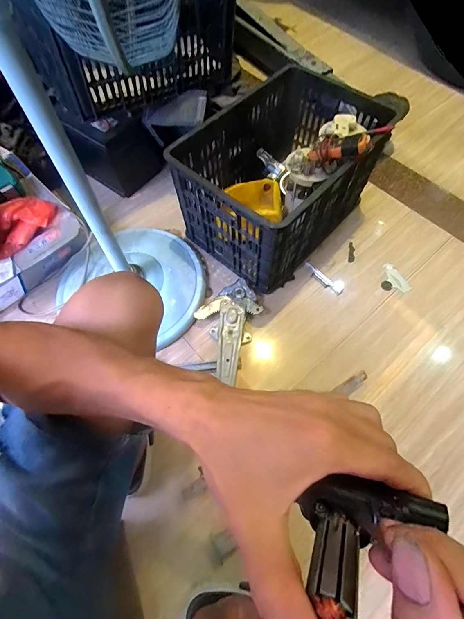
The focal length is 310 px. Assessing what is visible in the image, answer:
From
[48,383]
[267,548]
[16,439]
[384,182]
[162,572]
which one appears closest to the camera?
[267,548]

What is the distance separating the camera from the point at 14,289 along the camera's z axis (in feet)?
2.696

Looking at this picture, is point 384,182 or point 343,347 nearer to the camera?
point 343,347

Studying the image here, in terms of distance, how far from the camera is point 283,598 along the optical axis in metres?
0.130

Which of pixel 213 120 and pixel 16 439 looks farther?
pixel 213 120

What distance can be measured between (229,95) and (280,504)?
1022mm

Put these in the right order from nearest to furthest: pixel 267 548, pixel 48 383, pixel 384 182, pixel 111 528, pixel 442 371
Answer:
1. pixel 267 548
2. pixel 48 383
3. pixel 111 528
4. pixel 442 371
5. pixel 384 182

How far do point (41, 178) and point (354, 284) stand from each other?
1.023 m

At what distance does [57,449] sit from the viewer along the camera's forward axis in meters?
0.315

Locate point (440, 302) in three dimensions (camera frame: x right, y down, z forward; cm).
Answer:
(54.0, -1.9, 80.6)

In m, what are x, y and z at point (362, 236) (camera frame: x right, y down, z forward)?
(0.380, -0.212, 0.905)

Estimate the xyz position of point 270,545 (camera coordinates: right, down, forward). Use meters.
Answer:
(0.018, 0.110, 0.145)

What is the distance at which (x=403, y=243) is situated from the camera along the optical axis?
2.920ft

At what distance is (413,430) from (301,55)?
1.265 metres

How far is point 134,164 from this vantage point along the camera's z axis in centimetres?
99.2

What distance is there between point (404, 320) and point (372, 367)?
0.512 feet

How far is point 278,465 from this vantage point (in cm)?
16.8

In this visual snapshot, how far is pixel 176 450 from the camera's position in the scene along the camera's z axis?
0.675 meters

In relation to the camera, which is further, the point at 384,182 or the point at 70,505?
the point at 384,182

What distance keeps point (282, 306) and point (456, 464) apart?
0.502m

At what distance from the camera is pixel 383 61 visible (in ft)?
4.169

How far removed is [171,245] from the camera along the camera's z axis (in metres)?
0.872

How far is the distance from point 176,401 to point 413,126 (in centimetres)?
133.2
